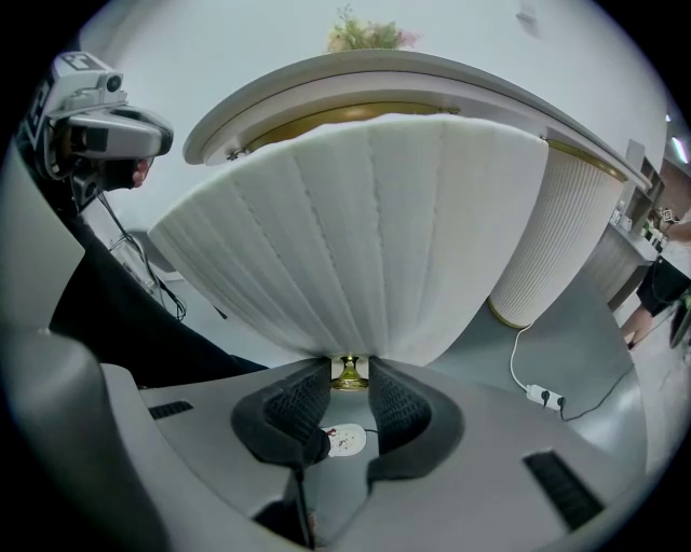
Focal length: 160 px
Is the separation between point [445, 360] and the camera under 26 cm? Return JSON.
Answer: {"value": false}
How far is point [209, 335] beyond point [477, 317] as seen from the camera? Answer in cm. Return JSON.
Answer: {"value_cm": 22}
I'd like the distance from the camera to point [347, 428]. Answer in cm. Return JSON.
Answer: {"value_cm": 45}
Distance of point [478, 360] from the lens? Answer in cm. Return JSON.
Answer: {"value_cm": 54}
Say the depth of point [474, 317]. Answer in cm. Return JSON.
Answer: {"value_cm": 67}
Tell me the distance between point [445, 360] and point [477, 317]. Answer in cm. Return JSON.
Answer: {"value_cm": 28}
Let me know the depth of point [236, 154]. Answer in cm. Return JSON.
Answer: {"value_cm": 19}
